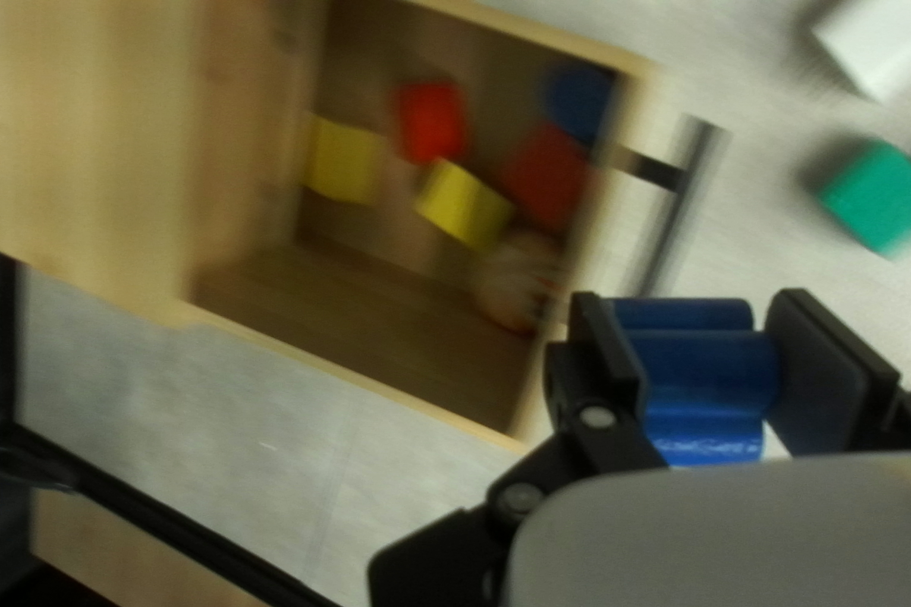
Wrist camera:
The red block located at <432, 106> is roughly 3.7 centimetres across.
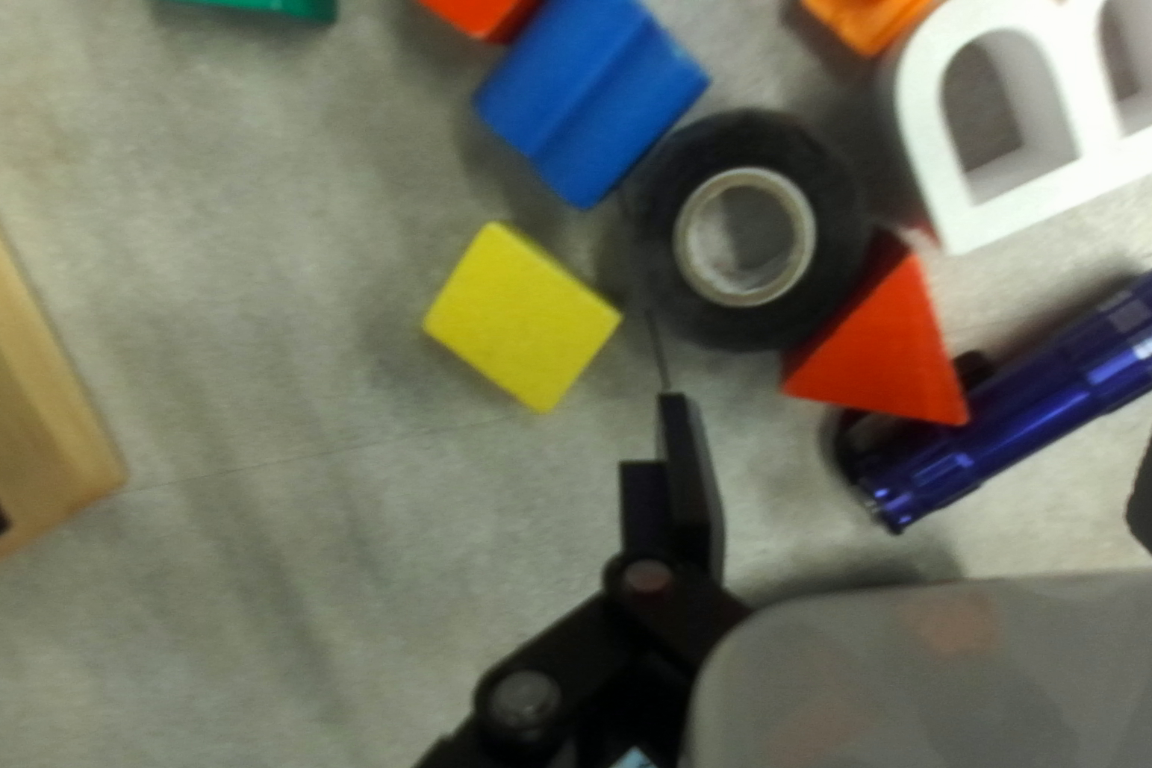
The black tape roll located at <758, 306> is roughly 5.2 centimetres across.
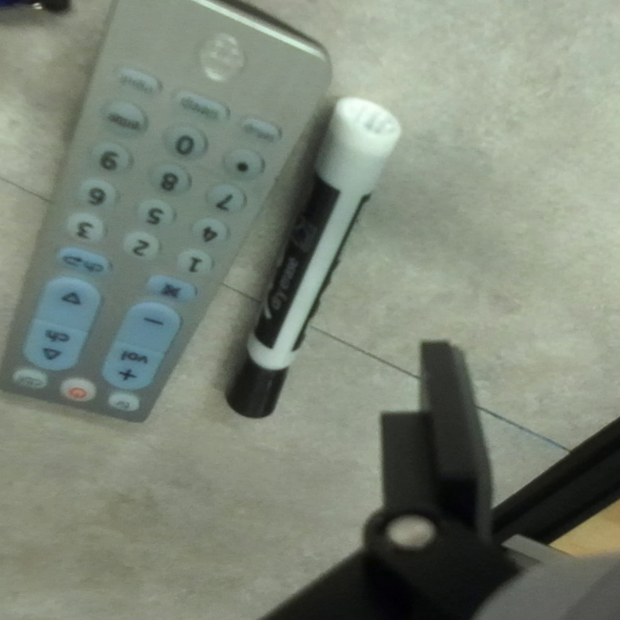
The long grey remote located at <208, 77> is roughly 4.7 centimetres across.
